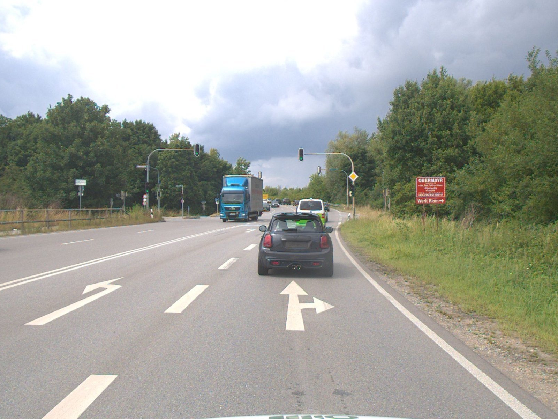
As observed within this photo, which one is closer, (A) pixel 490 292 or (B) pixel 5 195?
(A) pixel 490 292

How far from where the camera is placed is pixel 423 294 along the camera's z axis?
10.3m

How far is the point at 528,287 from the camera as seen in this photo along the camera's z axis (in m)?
10.0

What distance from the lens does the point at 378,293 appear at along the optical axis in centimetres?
1036

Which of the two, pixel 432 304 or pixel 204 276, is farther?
pixel 204 276

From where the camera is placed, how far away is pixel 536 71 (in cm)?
1964

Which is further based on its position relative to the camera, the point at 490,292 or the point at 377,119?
the point at 377,119

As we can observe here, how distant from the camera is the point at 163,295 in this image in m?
9.87

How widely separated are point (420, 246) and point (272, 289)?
9.57 meters

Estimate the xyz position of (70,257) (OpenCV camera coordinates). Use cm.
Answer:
(-604, 132, 1636)

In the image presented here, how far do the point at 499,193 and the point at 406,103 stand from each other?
15940 millimetres

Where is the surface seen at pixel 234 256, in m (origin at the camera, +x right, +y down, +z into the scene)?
(-1.36, 1.40, 17.45)

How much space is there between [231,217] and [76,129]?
14.7 m

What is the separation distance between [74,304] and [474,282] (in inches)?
286

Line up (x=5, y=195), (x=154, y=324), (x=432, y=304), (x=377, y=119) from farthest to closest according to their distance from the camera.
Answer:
1. (x=377, y=119)
2. (x=5, y=195)
3. (x=432, y=304)
4. (x=154, y=324)

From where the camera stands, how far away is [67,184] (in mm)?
46113

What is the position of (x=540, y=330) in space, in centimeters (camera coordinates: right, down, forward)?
(330, 145, 708)

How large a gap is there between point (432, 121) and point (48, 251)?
2941 centimetres

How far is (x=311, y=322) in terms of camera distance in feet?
25.1

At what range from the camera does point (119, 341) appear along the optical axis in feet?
20.9

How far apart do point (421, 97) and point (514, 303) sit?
3464 cm

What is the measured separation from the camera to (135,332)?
684 centimetres

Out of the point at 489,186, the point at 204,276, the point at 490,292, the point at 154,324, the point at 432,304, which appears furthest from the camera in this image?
the point at 489,186
